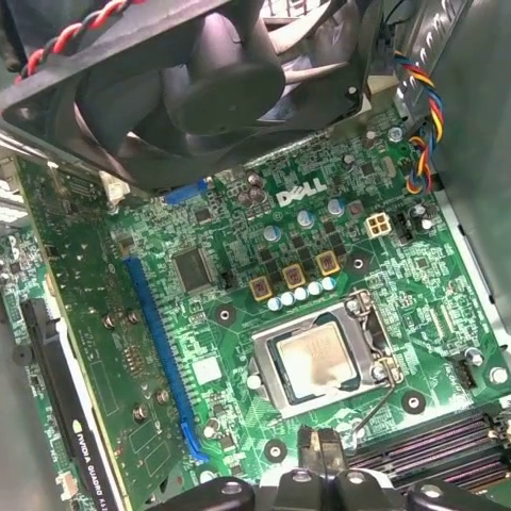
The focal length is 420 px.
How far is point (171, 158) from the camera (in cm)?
16.1
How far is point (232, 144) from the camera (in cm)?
16.8
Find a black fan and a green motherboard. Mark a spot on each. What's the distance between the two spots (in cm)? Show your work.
Black fan: at (184, 91), depth ≈ 11.4 cm
Green motherboard: at (293, 295), depth ≈ 21.6 cm
Difference in the image plane ≈ 7.2 cm
Depth difference = 21.6 - 11.4 = 10.2 cm
Distance = sqrt(difference in the image plane^2 + depth difference^2) = sqrt(7.2^2 + 10.2^2) = 12.5 cm
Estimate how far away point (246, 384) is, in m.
0.221
